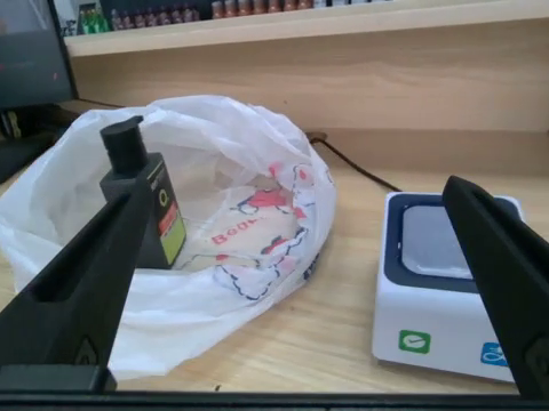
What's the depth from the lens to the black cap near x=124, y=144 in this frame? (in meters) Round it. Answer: approximately 0.30 meters
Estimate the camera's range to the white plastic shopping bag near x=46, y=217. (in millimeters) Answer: approximately 313 millimeters
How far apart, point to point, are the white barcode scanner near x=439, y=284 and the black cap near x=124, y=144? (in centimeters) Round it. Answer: approximately 25 centimeters
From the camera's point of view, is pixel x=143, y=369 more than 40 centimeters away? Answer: no
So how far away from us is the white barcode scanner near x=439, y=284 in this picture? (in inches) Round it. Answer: approximately 9 inches
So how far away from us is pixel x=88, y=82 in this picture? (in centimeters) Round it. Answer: approximately 70 centimeters
